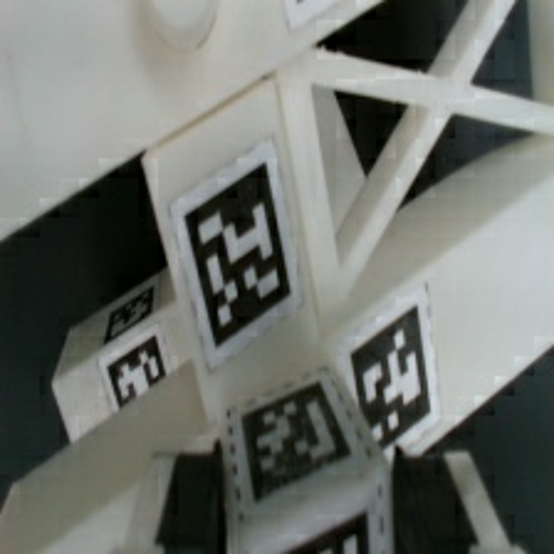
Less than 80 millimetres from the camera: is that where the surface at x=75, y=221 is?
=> No.
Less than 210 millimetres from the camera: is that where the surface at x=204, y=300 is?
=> Yes.
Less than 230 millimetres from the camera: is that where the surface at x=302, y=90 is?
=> Yes.
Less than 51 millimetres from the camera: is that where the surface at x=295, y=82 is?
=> No.
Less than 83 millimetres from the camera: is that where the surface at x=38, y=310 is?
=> No.
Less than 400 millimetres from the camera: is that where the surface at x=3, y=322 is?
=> Yes.
